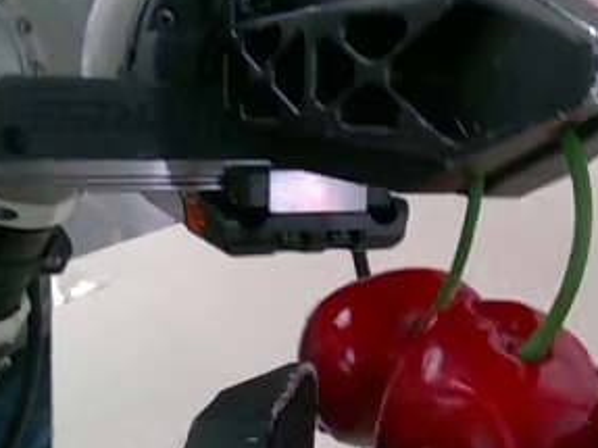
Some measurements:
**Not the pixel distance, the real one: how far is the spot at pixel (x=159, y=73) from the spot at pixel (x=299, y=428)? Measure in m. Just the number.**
0.073

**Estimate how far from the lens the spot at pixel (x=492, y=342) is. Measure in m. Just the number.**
0.086

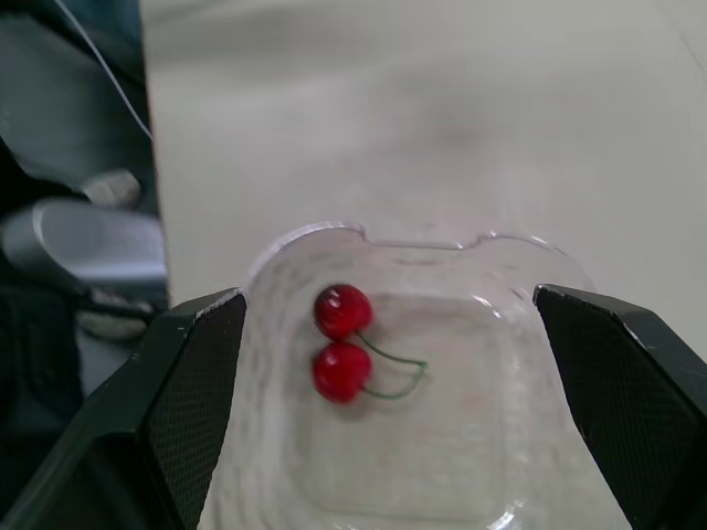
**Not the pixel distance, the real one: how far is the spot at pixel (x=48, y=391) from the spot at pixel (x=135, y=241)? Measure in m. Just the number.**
0.187

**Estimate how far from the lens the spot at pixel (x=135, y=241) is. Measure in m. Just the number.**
0.461

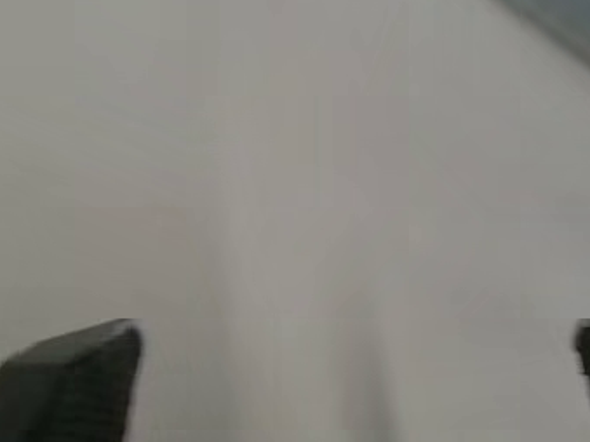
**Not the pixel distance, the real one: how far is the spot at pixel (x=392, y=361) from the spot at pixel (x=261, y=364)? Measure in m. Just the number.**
0.045

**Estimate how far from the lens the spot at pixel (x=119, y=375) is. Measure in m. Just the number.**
0.089

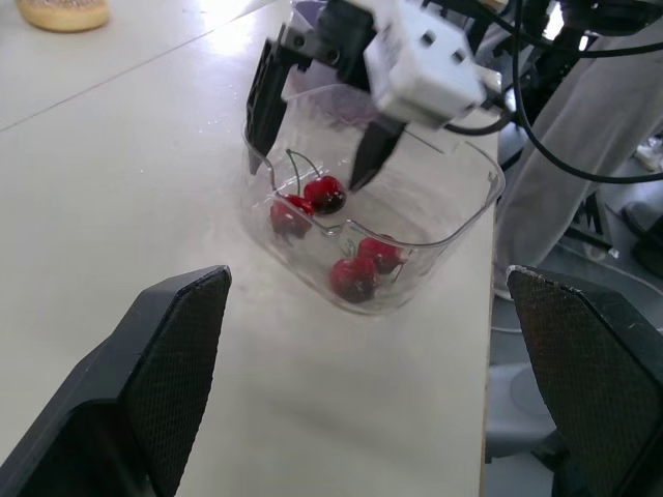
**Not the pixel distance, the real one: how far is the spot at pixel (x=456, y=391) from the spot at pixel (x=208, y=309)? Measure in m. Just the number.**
0.199

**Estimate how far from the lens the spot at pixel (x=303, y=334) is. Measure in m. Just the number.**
0.243

